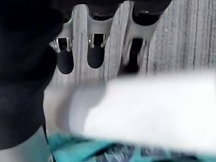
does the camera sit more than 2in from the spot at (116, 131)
yes

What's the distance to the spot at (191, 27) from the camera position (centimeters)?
The depth is 56.9cm.

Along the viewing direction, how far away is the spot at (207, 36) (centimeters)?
Estimated at 55.1cm.

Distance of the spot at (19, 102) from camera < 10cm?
yes

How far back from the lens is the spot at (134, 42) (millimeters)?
About 139mm.

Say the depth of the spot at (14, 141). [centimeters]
I'd say 6.8cm.

